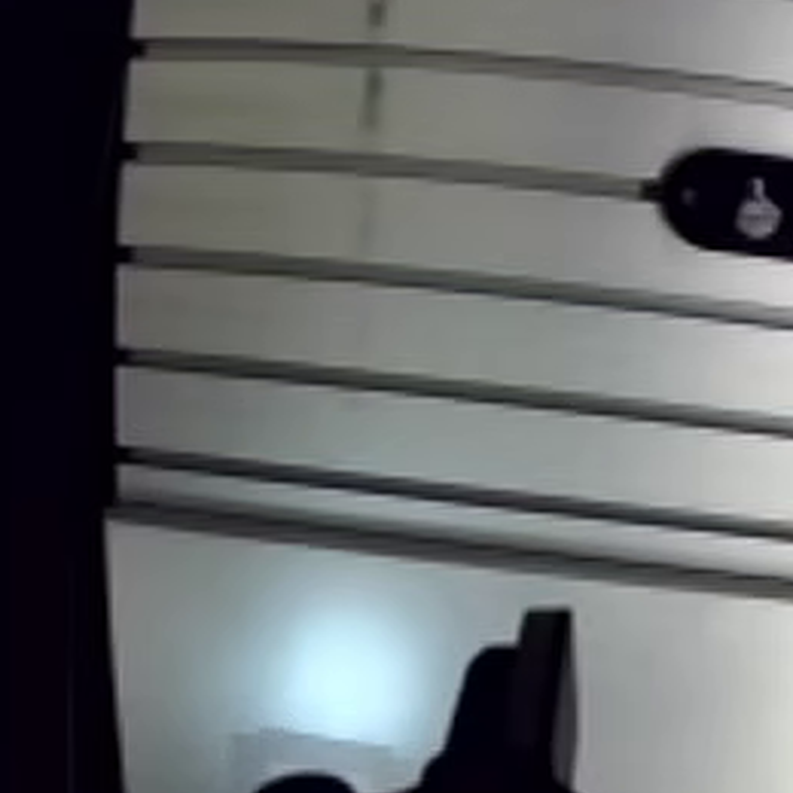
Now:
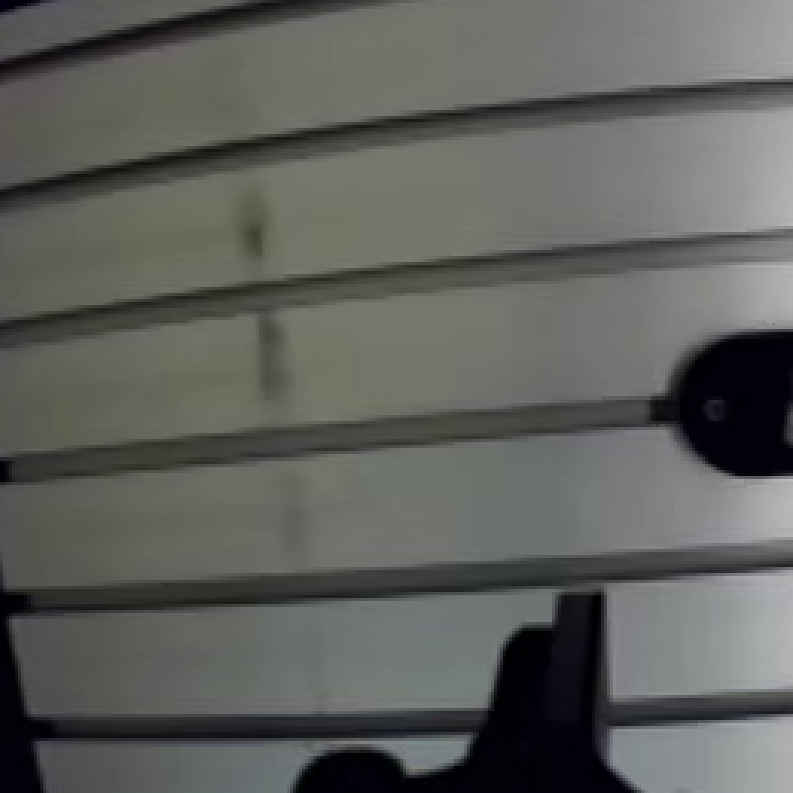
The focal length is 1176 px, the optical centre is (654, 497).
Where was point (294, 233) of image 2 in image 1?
[408, 14]
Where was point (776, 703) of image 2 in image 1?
[691, 417]
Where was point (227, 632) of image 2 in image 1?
[295, 298]
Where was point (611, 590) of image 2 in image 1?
[589, 311]
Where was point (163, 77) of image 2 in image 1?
out of view
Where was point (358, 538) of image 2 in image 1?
[411, 243]
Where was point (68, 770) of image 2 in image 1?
[140, 391]
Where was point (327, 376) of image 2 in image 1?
[413, 122]
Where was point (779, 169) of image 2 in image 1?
[767, 39]
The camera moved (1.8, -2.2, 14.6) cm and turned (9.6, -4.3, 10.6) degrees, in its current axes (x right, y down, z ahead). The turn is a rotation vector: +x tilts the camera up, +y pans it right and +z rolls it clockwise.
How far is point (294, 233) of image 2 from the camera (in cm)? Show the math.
In image 1: (408, 14)
Lens distortion: too large to triangulate
Depth by eye ≈ 37.1 cm
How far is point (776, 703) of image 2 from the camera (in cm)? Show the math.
In image 1: (691, 417)
Lens distortion: small
With the camera's turn undone = (691, 417) rotated by (-9.6, 4.3, -10.6) degrees = (782, 600)
Shift in y = 600 − 703 = -103 px
Pixels from centre = 600 − 497 = 103 px
Depth = (focal length × move down − pixels from centre × move ahead) / shift = (1176 × (-2.2) − 103 × 14.6) / (-103) = (-2587.2 − 1503.8) / (-103) = -4091 / (-103) = 39.7 cm
